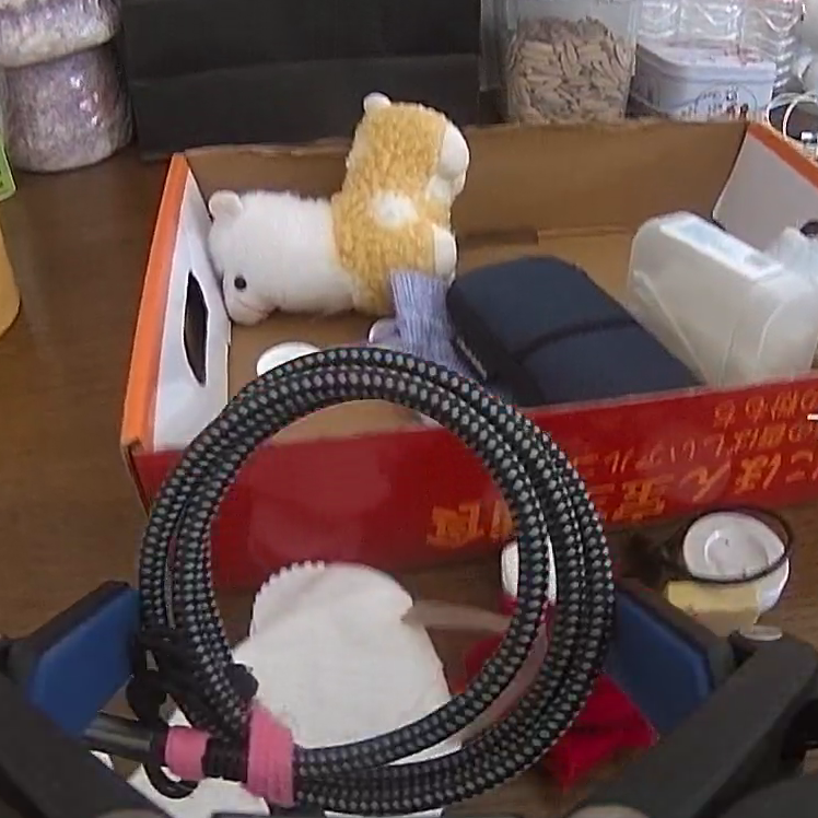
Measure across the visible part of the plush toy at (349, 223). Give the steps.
True size ≈ 13.7 cm
Endpoints: (225, 302), (467, 149)
Size in the image = √((467 − 225)² + (302 − 149)²) = 286 px
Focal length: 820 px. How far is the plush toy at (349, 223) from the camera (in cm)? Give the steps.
Distance from the camera = focal length × true size ÷ size in the image = 820 × 13.7 ÷ 286 = 39.3 cm
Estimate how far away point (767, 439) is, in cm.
25.8
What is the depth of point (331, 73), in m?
0.557
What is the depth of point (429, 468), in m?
0.243
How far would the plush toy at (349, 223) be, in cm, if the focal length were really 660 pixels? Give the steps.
Distance from the camera = focal length × true size ÷ size in the image = 660 × 13.7 ÷ 286 = 31.6 cm
